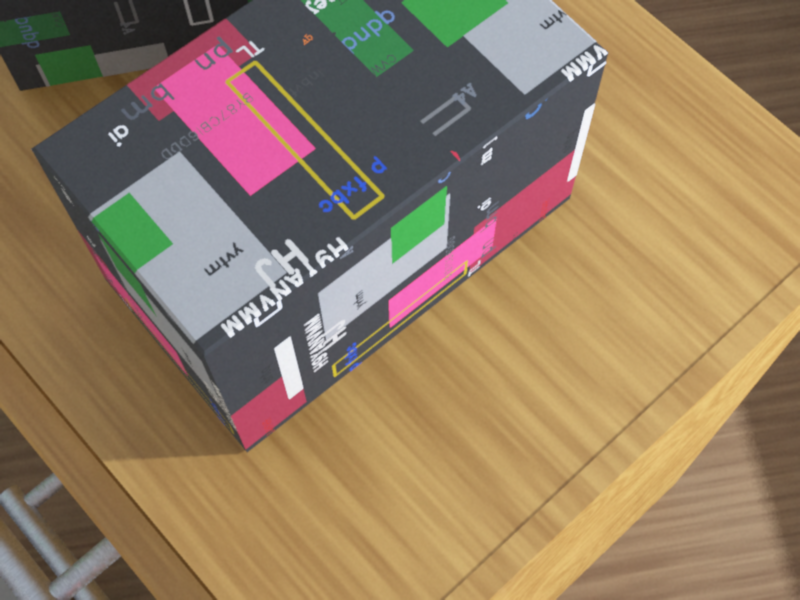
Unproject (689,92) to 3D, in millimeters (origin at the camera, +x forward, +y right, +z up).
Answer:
(364, 88, 63)

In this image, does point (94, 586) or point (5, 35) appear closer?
point (5, 35)

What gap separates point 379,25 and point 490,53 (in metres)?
0.027

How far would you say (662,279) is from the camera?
1.115 feet

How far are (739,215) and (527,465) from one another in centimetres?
9.9

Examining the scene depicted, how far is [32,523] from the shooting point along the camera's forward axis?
53.1 cm

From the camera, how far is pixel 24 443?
0.631 metres

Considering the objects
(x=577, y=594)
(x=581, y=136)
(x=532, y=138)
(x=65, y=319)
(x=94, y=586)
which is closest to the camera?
(x=532, y=138)

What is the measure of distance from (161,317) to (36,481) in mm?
384

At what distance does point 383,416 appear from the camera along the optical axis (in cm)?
32.4

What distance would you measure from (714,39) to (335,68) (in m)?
0.504

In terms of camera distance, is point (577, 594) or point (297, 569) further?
point (577, 594)

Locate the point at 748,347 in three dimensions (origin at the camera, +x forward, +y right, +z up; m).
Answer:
(0.331, 0.096, -0.013)

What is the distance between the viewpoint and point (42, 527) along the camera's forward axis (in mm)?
531

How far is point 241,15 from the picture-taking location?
0.286 m

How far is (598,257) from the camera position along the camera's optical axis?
34.3 cm

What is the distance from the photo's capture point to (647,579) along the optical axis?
60.1cm
